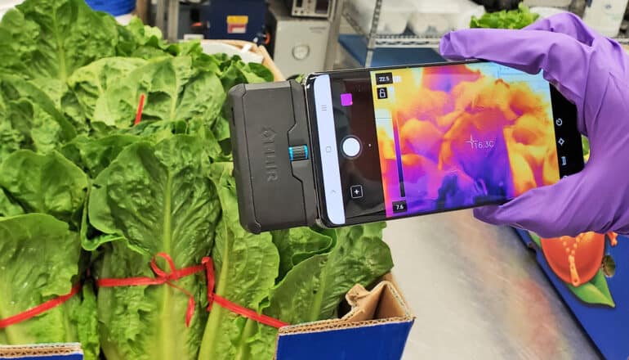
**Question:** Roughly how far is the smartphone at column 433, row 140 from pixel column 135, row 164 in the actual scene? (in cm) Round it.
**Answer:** Approx. 16 centimetres.

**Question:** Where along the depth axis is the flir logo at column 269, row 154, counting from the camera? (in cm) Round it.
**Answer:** Approx. 43 centimetres.

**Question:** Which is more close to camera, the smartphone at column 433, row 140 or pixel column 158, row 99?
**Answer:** The smartphone at column 433, row 140.

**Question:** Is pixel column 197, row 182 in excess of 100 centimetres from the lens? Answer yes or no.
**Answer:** No.

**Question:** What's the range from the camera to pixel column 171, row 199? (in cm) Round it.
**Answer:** Approx. 51 centimetres.

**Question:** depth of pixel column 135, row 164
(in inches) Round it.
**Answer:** Approx. 20 inches.

